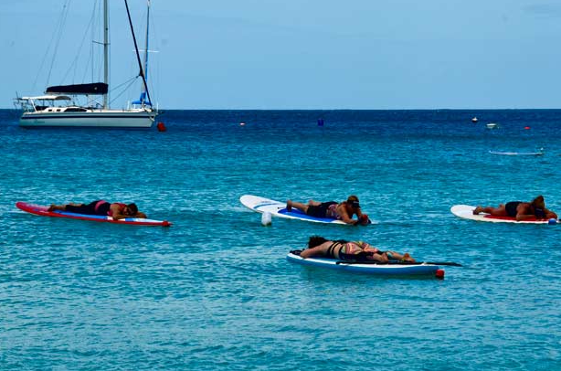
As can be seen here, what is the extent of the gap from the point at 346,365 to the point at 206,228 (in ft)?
58.3

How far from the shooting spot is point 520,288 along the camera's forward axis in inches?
975

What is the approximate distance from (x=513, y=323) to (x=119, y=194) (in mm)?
31098

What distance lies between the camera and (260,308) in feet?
73.6

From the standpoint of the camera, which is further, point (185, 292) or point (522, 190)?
point (522, 190)

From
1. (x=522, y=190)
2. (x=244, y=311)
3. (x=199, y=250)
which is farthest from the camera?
(x=522, y=190)

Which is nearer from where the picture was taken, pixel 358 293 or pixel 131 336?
pixel 131 336

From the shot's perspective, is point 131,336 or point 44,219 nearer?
point 131,336

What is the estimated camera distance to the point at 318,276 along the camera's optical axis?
85.9 ft

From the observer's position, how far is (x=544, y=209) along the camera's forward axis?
121 feet

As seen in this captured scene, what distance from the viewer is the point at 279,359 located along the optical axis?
18.4 meters

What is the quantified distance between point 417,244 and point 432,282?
6.90 metres

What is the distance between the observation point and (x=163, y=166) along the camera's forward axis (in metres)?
66.9

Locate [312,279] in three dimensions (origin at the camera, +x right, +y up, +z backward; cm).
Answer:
(89, -265, -2582)

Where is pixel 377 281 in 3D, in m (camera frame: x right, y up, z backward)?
(2.72, -2.69, -25.48)

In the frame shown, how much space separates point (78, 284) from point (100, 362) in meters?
7.05

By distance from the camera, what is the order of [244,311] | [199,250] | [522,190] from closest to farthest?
1. [244,311]
2. [199,250]
3. [522,190]

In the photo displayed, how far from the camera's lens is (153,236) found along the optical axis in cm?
3345

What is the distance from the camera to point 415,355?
18.7 metres

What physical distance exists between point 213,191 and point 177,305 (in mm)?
27260

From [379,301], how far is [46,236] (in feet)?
48.6

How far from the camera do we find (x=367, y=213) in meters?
41.0

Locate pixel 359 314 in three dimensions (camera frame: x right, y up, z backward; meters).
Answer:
(1.90, -3.10, -21.90)
